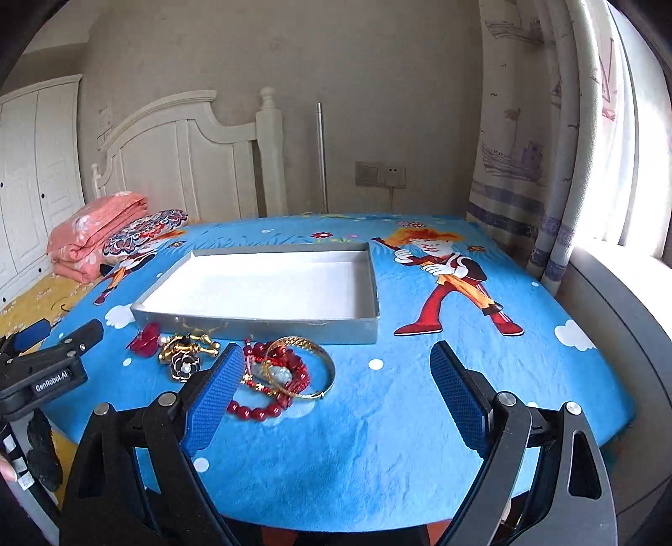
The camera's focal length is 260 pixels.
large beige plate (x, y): Not visible
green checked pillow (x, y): Not in the image
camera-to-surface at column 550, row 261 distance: 304 mm
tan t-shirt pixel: Not in this picture
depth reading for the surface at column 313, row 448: 150 mm
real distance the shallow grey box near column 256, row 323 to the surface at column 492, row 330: 241 mm
